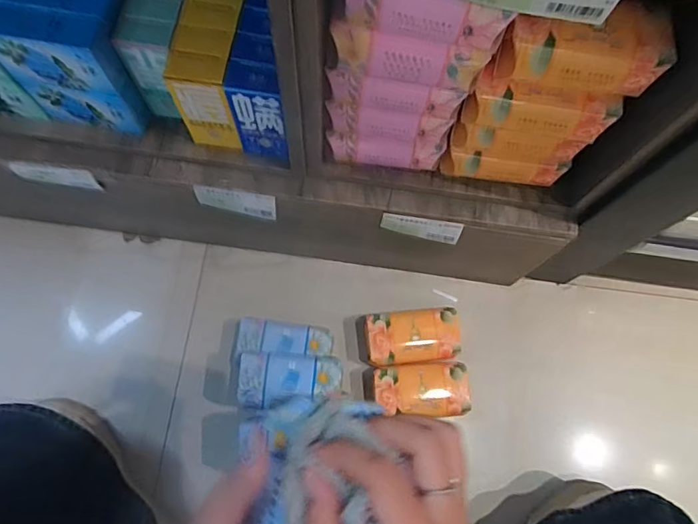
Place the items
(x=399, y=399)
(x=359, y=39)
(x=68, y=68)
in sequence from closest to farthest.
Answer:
(x=359, y=39) → (x=68, y=68) → (x=399, y=399)

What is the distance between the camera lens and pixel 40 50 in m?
0.426

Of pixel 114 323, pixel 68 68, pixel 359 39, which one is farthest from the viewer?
pixel 114 323

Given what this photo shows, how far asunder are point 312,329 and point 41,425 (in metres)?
0.316

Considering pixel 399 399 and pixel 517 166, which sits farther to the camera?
pixel 399 399

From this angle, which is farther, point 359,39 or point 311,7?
point 359,39

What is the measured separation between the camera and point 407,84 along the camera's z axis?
1.301 feet

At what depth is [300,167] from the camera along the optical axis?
0.514 meters

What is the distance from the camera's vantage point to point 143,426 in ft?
2.161

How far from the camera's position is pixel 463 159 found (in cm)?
49.7

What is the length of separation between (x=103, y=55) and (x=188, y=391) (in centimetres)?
43.0

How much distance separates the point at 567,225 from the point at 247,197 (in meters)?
0.354

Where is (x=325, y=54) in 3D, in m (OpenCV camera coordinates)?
(-0.019, -0.164, 0.393)

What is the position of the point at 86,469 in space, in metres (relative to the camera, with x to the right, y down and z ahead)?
(-0.263, 0.207, 0.498)

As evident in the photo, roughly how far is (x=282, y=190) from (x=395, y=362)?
0.270m

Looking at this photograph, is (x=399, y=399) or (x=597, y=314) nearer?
(x=399, y=399)

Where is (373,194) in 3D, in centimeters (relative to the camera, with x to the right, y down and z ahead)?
(2.7, -7.4, 54.2)

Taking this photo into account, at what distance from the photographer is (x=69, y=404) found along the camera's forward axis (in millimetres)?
620

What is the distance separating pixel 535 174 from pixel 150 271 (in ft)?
1.766

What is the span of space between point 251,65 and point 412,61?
15.3 centimetres

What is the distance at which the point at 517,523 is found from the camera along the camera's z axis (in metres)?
0.651

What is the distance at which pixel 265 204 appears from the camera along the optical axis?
1.818 ft

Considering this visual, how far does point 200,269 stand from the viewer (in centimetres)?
72.3
